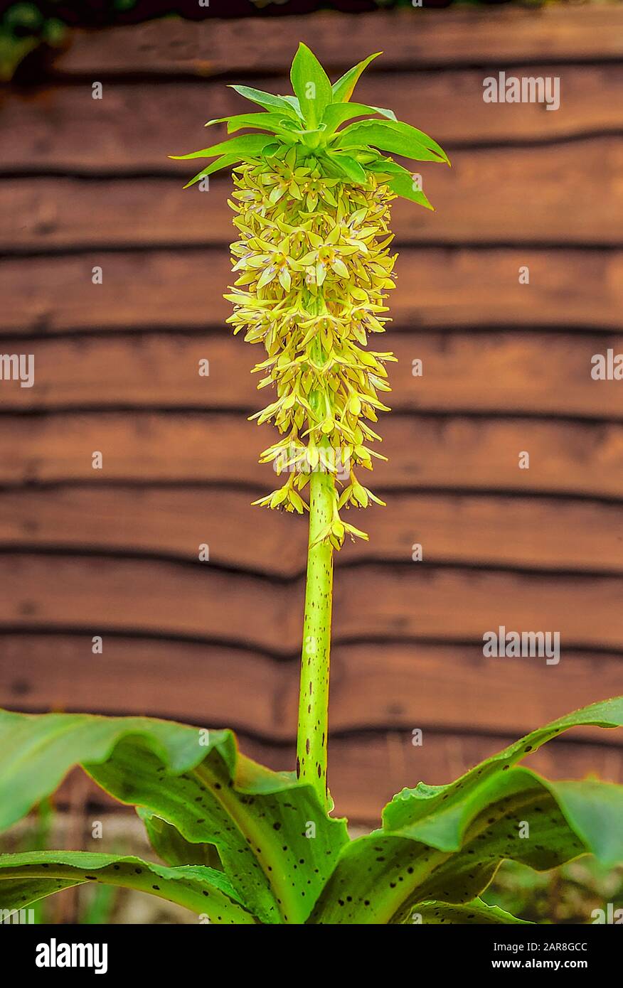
- Width across the thick green stem, please.
- 0.6 in.
- How far is the thick green stem from me, looking through this camera?
A. 33.2 in B. 13.2 in C. 20.9 in
- C
